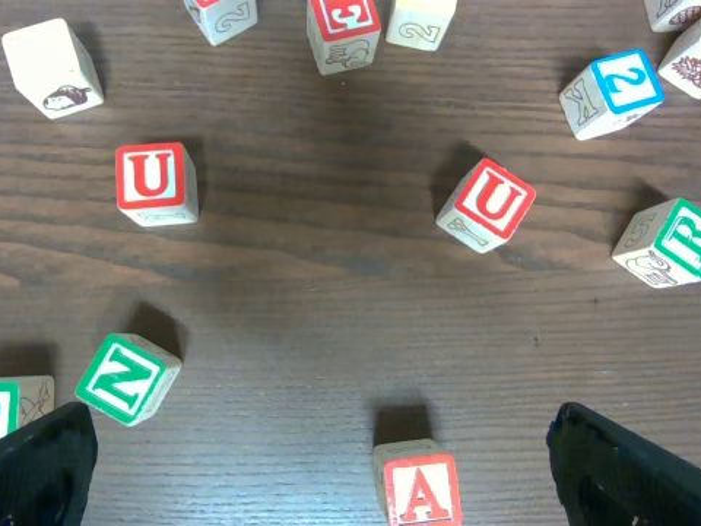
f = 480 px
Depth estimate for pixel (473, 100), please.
About 0.262 meters.
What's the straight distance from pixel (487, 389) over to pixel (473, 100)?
About 0.152 meters.
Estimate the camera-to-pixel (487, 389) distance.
About 0.237 meters.
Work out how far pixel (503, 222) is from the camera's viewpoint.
About 0.220 meters.
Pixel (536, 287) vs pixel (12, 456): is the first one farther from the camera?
Yes.
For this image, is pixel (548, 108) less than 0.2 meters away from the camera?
No.
